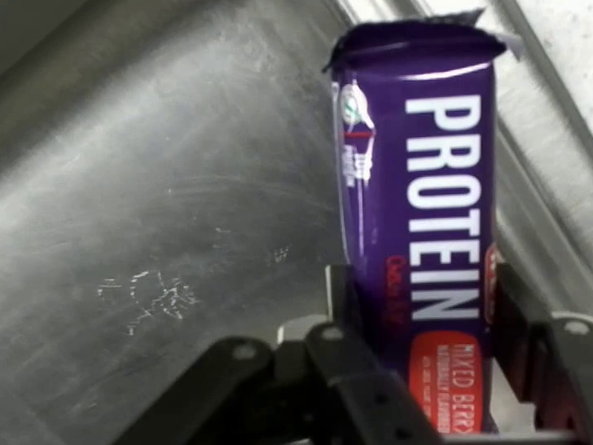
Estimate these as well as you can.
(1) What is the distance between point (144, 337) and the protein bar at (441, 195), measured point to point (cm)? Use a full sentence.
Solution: A string stretched from point (144, 337) to the protein bar at (441, 195) would measure 30.1 centimetres.
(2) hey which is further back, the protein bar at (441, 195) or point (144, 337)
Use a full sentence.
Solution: Out of the protein bar at (441, 195) and point (144, 337), the one further from the camera is point (144, 337).
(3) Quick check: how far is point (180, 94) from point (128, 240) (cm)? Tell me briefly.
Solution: The 3D distance between point (180, 94) and point (128, 240) comes to 9.7 centimetres.
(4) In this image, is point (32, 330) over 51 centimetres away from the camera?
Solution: No.
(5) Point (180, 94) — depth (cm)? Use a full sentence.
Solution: By my estimate, point (180, 94) is 34.4 centimetres from the camera.
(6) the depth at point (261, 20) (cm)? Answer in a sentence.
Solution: The distance from the camera to point (261, 20) comes out to 32.7 centimetres.
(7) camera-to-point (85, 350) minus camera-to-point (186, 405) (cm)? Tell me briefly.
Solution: The range offset of point (85, 350) beyond point (186, 405) is 29.3 centimetres.
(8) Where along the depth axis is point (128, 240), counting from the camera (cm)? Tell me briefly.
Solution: Measured from the camera, point (128, 240) is 37.3 centimetres away.
